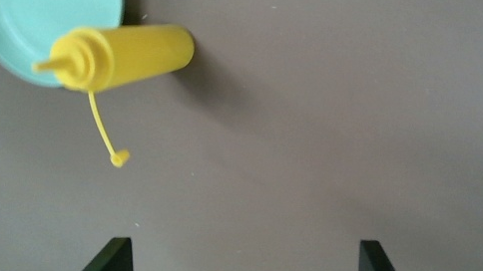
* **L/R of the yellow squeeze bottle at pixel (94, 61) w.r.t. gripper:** Left.
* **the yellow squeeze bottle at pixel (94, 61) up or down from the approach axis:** Up.
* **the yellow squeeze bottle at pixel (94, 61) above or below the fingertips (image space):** Above.
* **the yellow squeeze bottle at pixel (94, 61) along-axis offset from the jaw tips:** 4.4 in.
